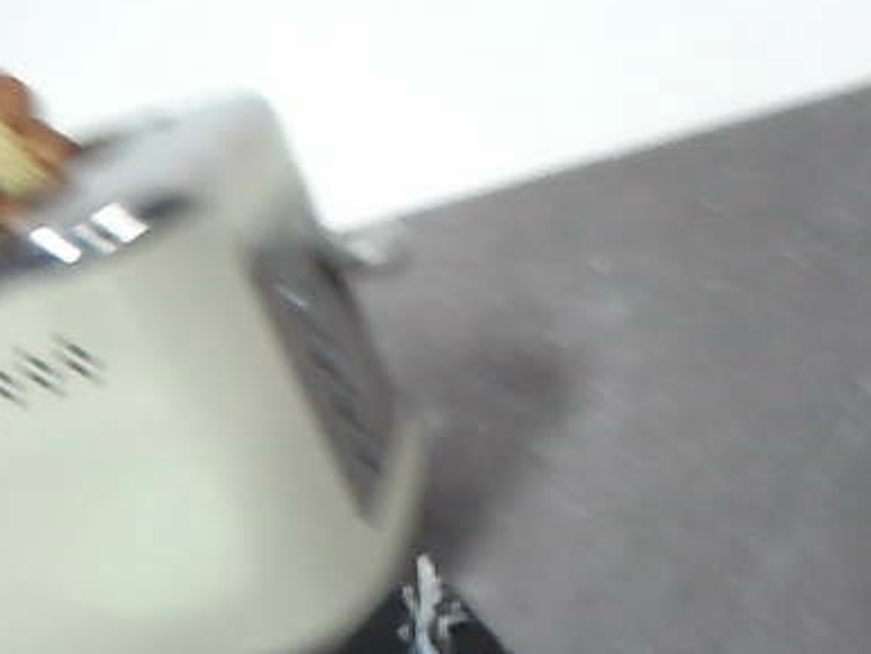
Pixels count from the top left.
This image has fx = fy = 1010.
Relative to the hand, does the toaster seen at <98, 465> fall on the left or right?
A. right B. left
B.
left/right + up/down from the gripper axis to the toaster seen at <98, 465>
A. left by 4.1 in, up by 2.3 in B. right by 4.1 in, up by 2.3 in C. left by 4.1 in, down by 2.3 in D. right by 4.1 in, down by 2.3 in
C.
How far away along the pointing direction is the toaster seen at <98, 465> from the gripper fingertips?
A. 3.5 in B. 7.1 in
B.
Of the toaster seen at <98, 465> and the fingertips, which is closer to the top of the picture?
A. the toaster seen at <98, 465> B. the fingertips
A.
